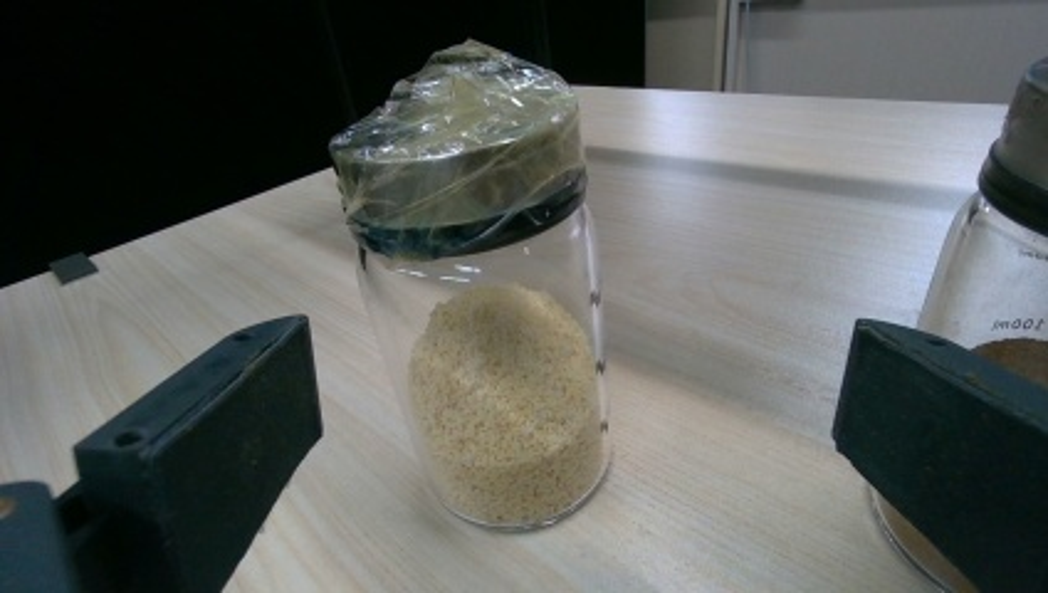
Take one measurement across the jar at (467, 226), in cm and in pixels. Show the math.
True span ≈ 12.3 cm
Edges: (444, 50), (506, 526)
Span in the image = sqrt((506 - 444)^2 + (526 - 50)^2) = 480 px
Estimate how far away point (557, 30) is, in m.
1.18
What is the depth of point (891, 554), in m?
0.13
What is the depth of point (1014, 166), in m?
0.09
